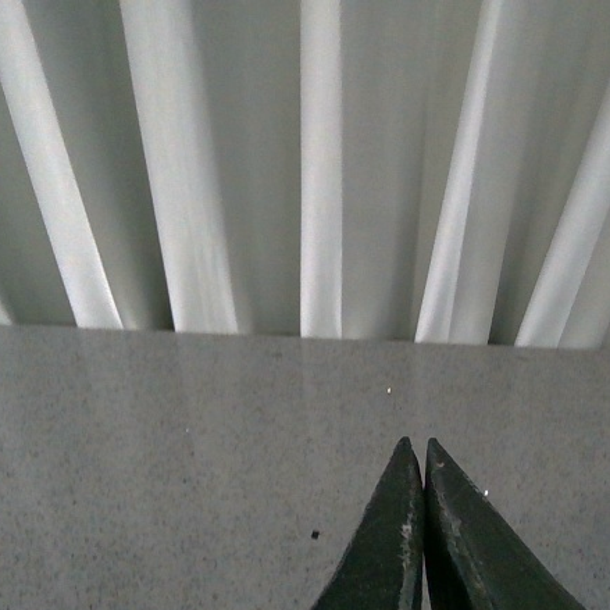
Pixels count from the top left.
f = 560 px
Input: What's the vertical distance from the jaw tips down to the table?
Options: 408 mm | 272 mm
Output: 272 mm
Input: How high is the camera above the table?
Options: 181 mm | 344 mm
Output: 344 mm
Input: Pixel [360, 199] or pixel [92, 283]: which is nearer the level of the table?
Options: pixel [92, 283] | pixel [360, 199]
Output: pixel [92, 283]
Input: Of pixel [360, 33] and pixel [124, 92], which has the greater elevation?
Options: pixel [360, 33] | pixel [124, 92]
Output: pixel [360, 33]
